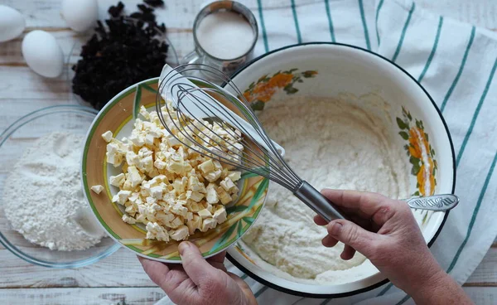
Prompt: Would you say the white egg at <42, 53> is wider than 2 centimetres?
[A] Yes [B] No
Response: A

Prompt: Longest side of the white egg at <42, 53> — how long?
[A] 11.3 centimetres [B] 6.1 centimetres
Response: B

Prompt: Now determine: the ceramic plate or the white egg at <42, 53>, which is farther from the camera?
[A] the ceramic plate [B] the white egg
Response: B

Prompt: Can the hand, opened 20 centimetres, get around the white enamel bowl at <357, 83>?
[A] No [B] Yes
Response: A

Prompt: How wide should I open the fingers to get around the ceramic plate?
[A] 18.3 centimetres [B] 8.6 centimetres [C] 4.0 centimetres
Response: A

